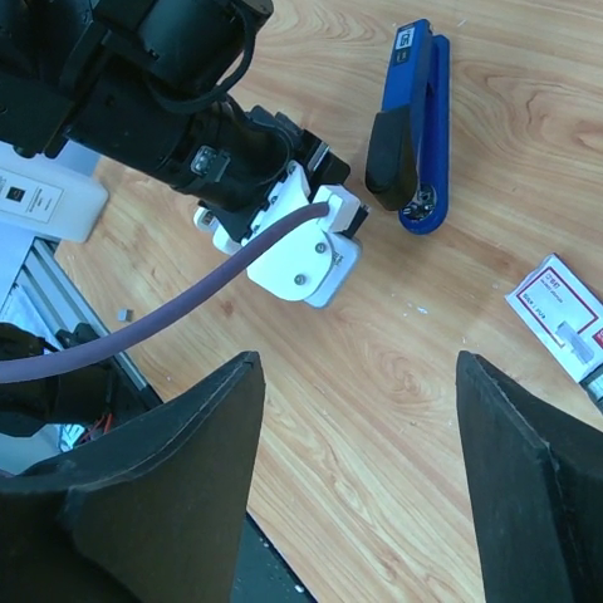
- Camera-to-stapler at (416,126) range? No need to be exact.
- 14 inches
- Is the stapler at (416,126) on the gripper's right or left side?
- right
